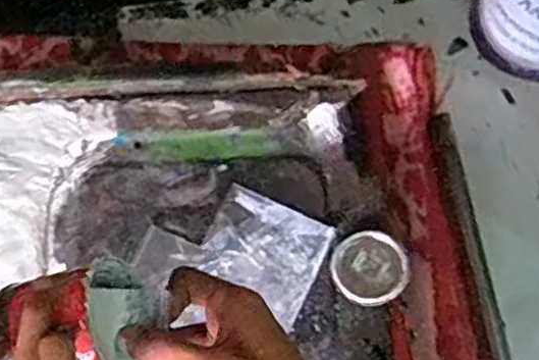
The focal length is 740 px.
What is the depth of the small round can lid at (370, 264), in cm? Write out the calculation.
Endpoints: (329, 269), (410, 269)
Actual size ≈ 7.9 cm
Size in pixels = 410 − 329 = 81 px
Depth = focal length × actual size ÷ size in pixels = 740 × 7.9 ÷ 81 = 72.2 cm
